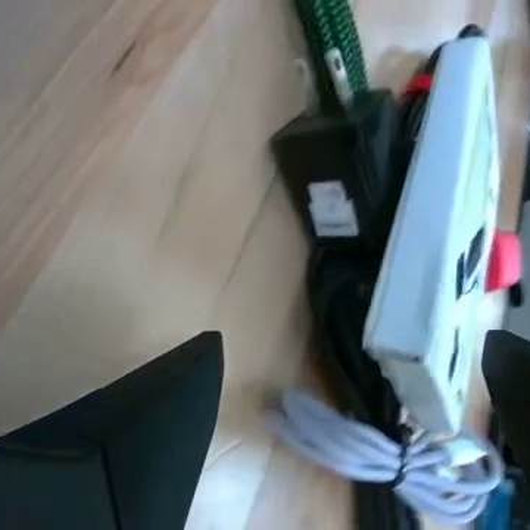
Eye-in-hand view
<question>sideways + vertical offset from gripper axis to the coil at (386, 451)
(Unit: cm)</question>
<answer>right by 1.3, down by 5.2</answer>
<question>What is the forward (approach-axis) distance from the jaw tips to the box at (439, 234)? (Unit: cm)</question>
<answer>2.8</answer>
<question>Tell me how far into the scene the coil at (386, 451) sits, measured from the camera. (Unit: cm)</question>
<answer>15.4</answer>
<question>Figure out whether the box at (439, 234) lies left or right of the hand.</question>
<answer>right</answer>
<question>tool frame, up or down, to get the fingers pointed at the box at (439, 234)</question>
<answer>up</answer>
